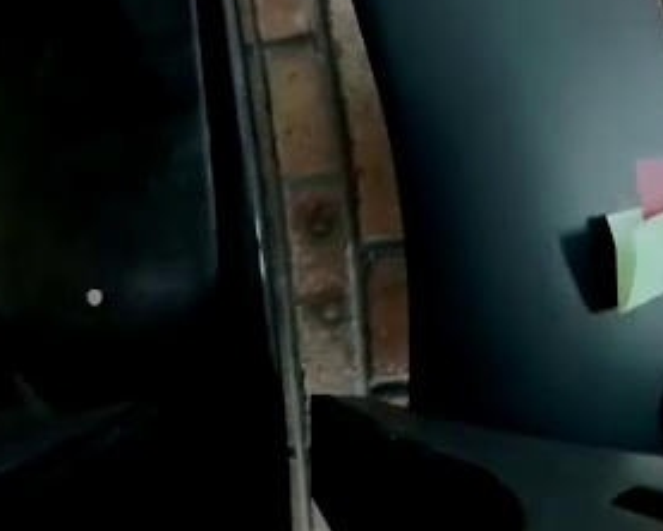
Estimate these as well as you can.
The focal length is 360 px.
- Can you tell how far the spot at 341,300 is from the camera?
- 0.294 metres
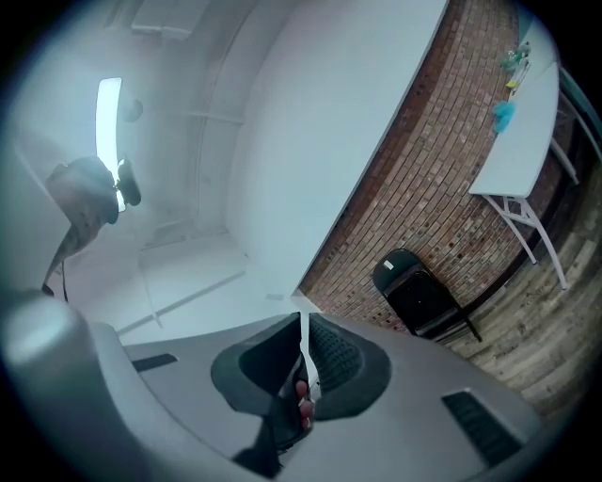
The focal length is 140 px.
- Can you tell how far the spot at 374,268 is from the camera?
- 1.099 metres
